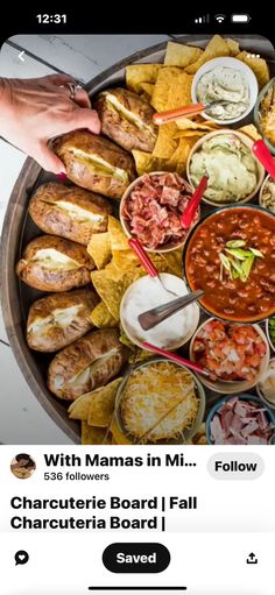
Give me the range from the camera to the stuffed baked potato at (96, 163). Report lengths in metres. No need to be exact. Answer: I'd say 1.10 metres.
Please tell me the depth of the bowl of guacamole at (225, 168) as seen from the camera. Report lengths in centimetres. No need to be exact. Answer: 110 centimetres from the camera.
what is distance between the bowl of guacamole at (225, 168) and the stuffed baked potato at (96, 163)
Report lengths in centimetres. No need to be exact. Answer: Around 18 centimetres, point to point.
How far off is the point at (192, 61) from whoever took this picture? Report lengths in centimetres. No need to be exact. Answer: The depth is 107 centimetres.
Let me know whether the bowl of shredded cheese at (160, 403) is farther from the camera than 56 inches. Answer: No
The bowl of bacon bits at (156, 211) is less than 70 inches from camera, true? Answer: Yes
